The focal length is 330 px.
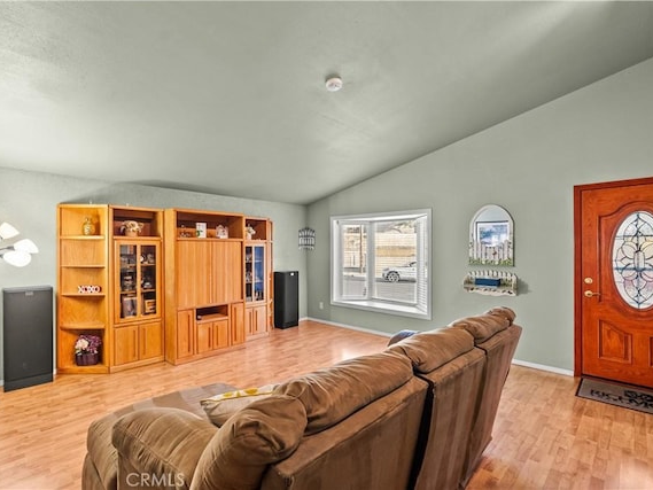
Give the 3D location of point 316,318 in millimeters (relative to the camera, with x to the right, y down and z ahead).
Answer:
(-210, 1423, 6474)

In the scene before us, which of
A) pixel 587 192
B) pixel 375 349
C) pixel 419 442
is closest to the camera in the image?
pixel 419 442

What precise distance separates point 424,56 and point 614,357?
3.65m

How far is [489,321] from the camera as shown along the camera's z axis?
2140mm

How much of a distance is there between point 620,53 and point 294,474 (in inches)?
175

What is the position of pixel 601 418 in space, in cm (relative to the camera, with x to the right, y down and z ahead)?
(232, 146, 289)

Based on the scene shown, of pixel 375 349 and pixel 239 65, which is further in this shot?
pixel 375 349

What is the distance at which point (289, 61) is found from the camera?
98.7 inches

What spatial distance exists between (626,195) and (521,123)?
1349mm

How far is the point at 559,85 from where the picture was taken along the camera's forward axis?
3.64 meters

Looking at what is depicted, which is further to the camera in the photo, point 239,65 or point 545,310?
point 545,310

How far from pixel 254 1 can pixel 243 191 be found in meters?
3.48

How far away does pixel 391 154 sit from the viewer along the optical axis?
4745mm

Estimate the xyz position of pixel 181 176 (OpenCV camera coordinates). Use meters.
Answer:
(-1.89, -0.90, 4.30)

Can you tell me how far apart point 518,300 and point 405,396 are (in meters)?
3.57

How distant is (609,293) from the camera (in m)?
3.66

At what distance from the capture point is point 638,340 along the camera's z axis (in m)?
3.51

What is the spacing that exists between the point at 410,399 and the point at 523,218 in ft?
11.9

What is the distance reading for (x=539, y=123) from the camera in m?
4.03

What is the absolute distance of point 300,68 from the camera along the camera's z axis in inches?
103

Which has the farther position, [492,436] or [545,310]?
[545,310]

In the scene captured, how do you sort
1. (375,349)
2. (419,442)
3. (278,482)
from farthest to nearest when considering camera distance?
1. (375,349)
2. (419,442)
3. (278,482)

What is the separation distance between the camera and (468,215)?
4.58 metres
